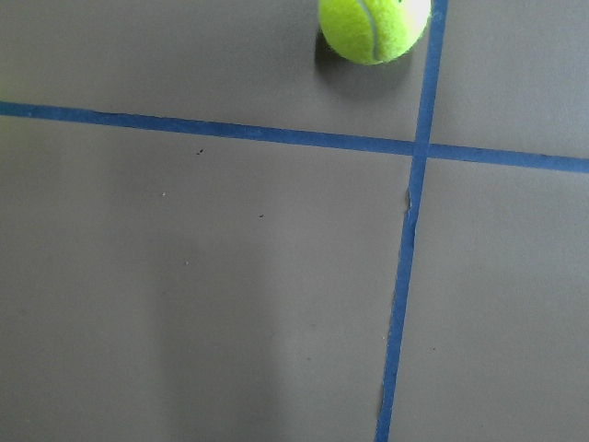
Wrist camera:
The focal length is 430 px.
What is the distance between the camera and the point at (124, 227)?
Approx. 32.2 cm.
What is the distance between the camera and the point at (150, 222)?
Approx. 32.1 cm.
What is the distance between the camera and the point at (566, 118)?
Approx. 30.1 cm.
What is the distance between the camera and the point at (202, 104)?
Approx. 31.0 cm.
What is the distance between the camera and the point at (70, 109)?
Approx. 31.4 cm.
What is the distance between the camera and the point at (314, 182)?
Approx. 31.3 cm.
